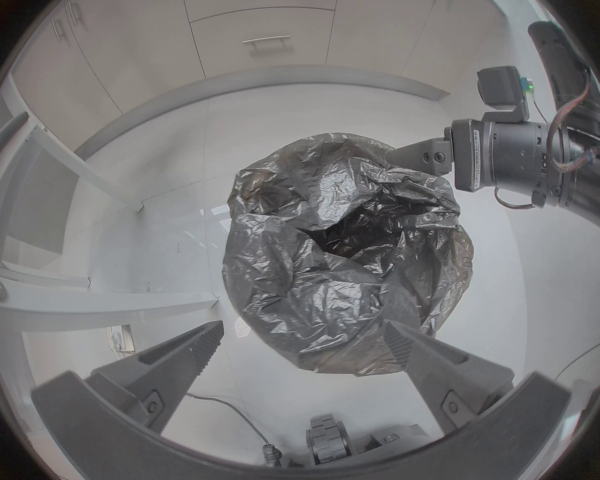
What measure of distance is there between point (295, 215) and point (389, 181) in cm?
10.3

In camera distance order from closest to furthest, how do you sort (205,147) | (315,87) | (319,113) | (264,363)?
(264,363)
(205,147)
(319,113)
(315,87)

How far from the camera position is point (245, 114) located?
1.660 feet

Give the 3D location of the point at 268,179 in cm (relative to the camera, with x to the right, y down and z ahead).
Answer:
(-2.8, -5.3, 14.2)

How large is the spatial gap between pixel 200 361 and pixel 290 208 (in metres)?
0.13

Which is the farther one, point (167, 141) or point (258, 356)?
point (167, 141)

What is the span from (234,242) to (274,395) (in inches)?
15.18

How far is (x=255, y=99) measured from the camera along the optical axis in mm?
535

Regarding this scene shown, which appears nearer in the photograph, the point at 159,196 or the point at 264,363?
the point at 264,363

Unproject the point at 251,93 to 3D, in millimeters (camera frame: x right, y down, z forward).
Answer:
(-200, -602, 547)

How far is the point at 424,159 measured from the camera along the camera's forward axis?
116mm

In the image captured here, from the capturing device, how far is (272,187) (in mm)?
144

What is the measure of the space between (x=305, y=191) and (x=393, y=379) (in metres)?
0.48

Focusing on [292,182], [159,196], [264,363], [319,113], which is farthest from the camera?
[319,113]

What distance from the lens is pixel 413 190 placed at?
0.15 metres

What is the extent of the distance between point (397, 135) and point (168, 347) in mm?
778

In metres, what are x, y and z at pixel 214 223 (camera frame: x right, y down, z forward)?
(-0.211, -0.040, 0.392)

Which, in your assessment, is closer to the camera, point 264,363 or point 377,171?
point 377,171

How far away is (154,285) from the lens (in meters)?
0.34

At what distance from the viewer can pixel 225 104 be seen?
0.52 metres

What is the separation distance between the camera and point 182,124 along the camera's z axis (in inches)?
19.22

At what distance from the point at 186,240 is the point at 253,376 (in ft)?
1.18

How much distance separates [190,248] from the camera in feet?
1.22
